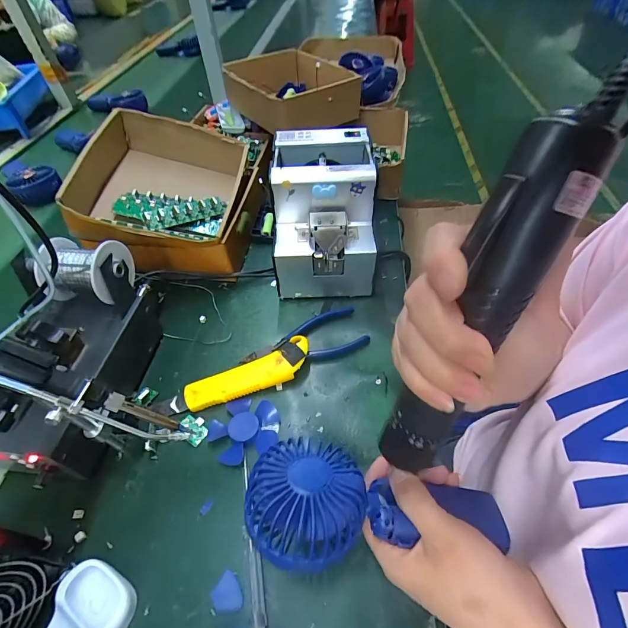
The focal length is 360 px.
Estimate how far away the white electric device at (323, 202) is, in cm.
47.1
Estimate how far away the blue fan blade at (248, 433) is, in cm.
35.9
